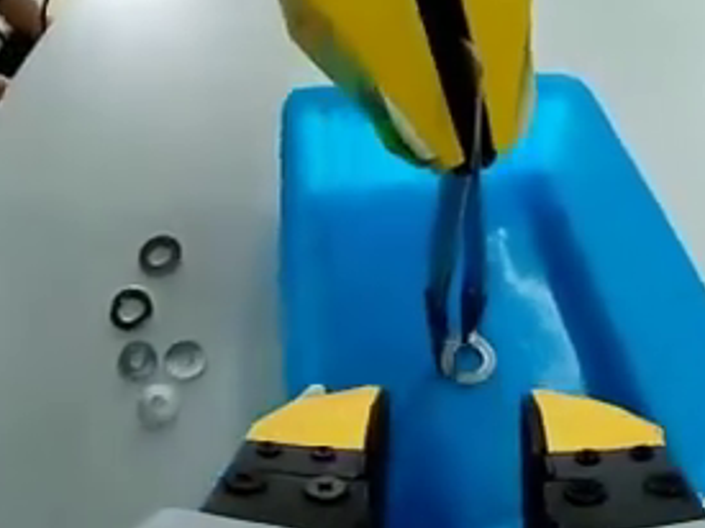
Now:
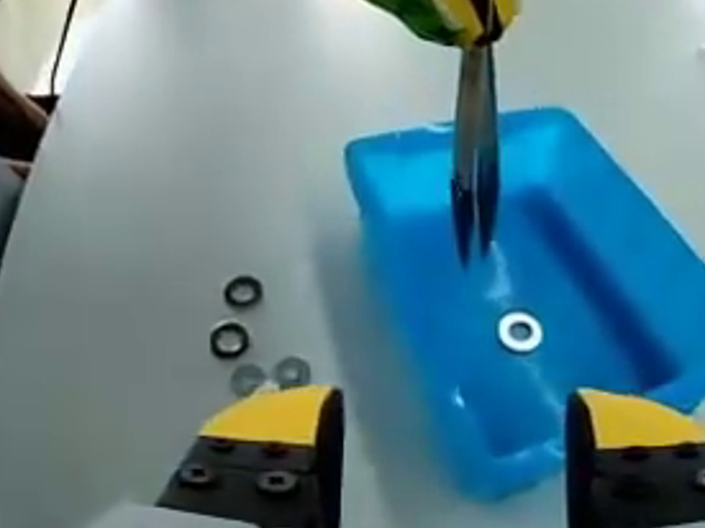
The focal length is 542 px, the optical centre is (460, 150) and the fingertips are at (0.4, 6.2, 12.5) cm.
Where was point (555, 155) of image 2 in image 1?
[566, 140]
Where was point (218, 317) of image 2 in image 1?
[127, 282]
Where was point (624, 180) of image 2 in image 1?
[643, 191]
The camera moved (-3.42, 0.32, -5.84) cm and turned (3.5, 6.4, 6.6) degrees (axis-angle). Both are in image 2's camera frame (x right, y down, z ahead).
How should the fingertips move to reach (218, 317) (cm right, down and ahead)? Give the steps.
Same point in image 1: (127, 282)
Lens distortion: too large to triangulate
Depth ≈ 22.4 cm
Right of the camera ≈ -11.1 cm
Down from the camera ≈ 7.7 cm
From the fingertips = (right, down, depth) - fingertips = (-11.1, 7.7, 22.4) - (0.4, 6.2, 12.5) = (-11.5, 1.5, 9.9) cm
Would the fingertips close on that exact spot? no
